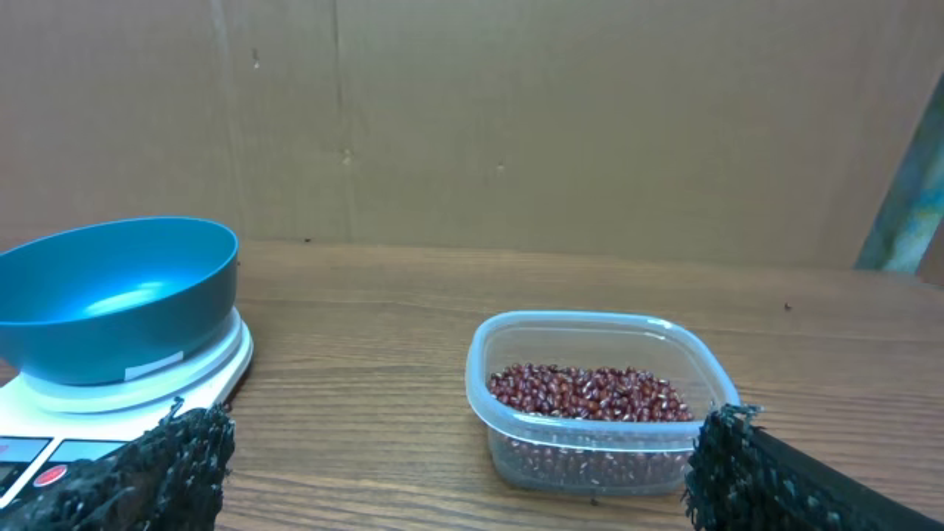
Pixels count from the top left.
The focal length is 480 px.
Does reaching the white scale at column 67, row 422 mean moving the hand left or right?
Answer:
That's left.
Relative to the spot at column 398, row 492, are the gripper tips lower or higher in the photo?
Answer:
In the photo, the gripper tips appear higher than the spot at column 398, row 492.
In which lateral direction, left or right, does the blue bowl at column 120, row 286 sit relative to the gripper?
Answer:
Pretty sure it's left.
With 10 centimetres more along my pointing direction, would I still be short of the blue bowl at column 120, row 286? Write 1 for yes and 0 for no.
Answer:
1
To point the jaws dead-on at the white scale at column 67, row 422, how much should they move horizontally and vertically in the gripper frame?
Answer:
Shift 10.3 inches to the left and 5.9 inches down.
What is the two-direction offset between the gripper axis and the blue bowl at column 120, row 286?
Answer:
The sideways and vertical offset from the gripper's axis to the blue bowl at column 120, row 286 is 11.7 inches to the left and 4.5 inches down.
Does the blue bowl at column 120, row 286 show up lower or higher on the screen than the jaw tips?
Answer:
The blue bowl at column 120, row 286 is higher in the photo.
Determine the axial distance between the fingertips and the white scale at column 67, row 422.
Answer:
About 6.4 inches, forward only.
